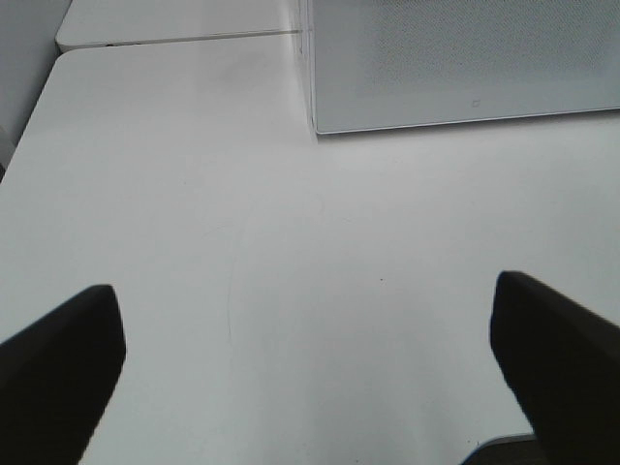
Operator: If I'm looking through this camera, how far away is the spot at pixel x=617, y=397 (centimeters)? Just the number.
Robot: 7.9
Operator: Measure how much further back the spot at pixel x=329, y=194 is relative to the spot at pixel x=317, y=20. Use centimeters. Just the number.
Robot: 6.9
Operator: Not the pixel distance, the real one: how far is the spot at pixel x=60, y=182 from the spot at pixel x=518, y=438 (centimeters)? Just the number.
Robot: 50.1
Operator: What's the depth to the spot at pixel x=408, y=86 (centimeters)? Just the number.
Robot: 50.2
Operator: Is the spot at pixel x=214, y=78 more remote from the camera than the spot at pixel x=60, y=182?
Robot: Yes
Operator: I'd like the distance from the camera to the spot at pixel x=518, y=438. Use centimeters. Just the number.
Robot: 34.3
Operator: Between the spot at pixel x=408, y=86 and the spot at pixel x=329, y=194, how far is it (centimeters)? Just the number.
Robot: 13.9
